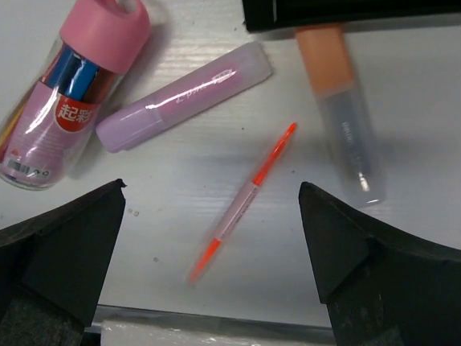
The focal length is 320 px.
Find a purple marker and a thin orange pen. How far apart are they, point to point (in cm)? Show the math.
Purple marker: pixel (242, 68), depth ≈ 18.4 cm
Thin orange pen: pixel (246, 193), depth ≈ 21.3 cm
Offset in the image plane ≈ 7.7 cm
Depth offset = 21.3 - 18.4 = 2.9 cm
Straight-line distance = sqrt(offset in the image plane^2 + depth offset^2) = sqrt(7.7^2 + 2.9^2) = 8.2 cm
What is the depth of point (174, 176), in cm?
21.9
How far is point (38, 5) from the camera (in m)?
0.209
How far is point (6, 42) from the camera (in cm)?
21.9
